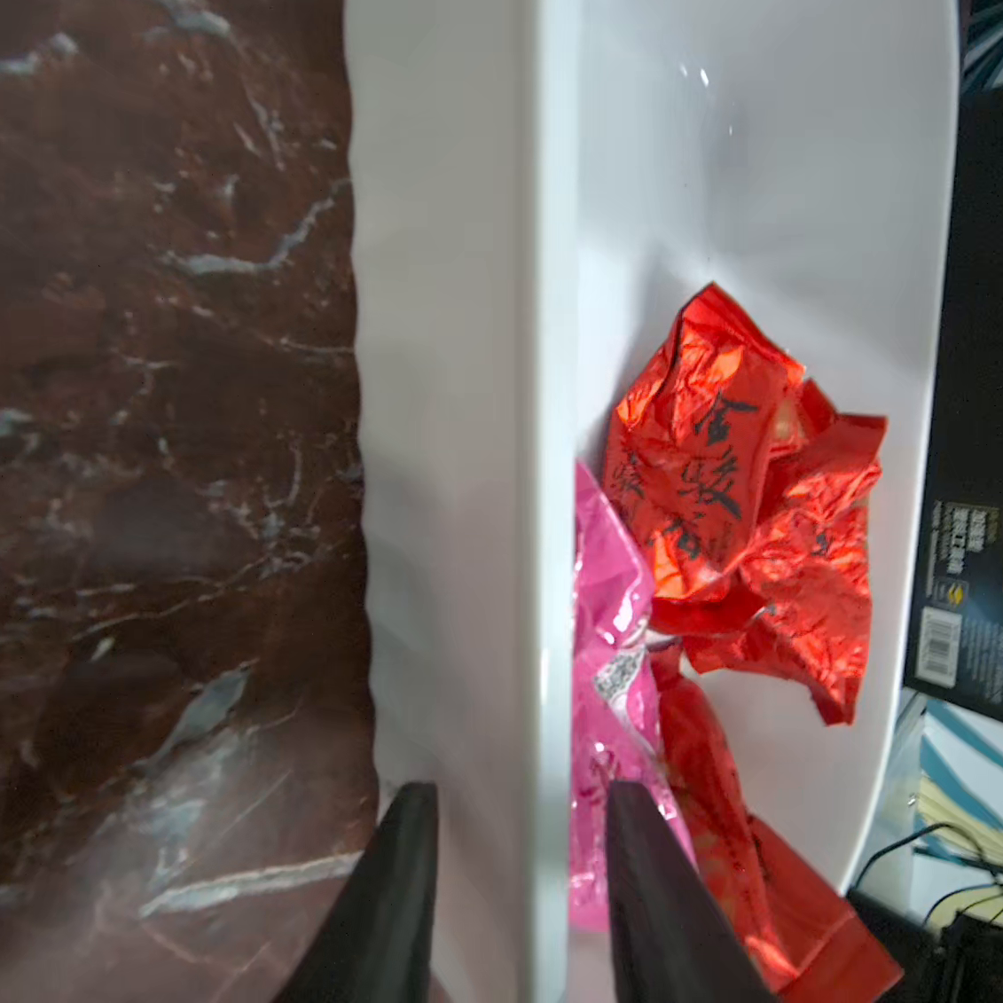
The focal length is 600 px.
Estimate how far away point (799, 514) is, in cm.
15.8
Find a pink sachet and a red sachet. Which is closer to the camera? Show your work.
Pink sachet: pixel (613, 739), depth: about 12.6 cm
Red sachet: pixel (743, 473), depth: about 15.0 cm
Comparison: 12.6 < 15.0
Closer to the camera: pink sachet
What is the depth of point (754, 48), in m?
0.173
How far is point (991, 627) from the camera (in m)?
0.338
